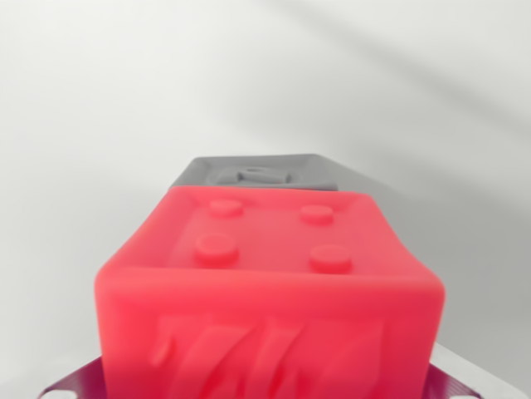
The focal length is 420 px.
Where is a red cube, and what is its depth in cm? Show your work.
Pixel: (269, 291)
Edge pixels: (95, 292), (444, 292)
Apparent span = 444 - 95 = 349 px
True span ≈ 5.6 cm
Distance from the camera = focal length · true span / apparent span = 420 · 5.6 / 349 = 6.7 cm
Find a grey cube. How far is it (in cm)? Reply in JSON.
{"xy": [269, 173], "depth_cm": 14.9}
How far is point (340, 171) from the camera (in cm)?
18.0
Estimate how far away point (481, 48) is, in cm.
16.7
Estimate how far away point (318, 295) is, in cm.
6.7
